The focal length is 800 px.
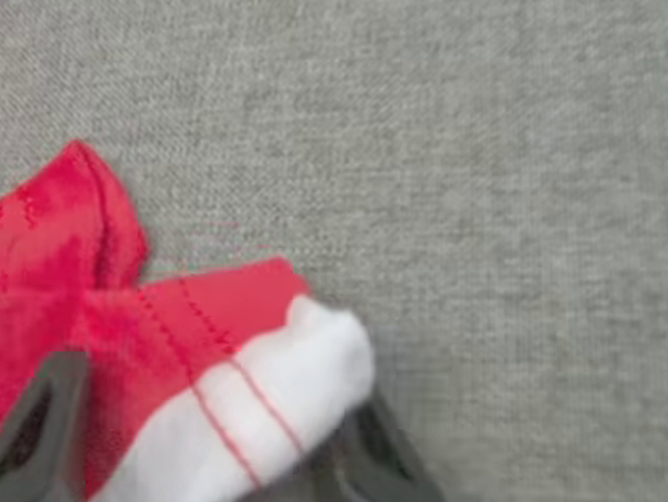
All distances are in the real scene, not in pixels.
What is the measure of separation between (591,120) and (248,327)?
0.156 feet

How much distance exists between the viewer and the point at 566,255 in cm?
9.5

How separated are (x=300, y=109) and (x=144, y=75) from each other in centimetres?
2.7

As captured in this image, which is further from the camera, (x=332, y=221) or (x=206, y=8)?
(x=206, y=8)

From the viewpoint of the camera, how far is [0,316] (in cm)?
10.2

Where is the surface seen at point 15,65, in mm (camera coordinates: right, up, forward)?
(-54, 31, 129)

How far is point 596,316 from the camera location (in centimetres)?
9.1

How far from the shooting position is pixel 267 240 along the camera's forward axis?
0.340 ft

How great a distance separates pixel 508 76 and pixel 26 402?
0.234 ft

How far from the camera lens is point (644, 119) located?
0.328ft

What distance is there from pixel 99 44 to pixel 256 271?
0.05 m

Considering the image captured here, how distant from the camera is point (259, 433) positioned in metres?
0.08

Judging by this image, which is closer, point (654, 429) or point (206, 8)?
point (654, 429)

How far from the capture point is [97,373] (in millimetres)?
99

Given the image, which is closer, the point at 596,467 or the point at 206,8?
the point at 596,467

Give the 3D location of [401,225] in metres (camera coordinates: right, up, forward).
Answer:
(0.008, 0.003, 0.100)

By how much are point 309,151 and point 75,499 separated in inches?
2.08

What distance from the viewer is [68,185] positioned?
11.1cm

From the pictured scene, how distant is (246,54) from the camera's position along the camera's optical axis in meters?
0.12

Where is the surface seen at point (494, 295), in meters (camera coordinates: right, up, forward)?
(0.017, -0.005, 0.095)

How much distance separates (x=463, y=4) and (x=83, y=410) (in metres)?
0.07
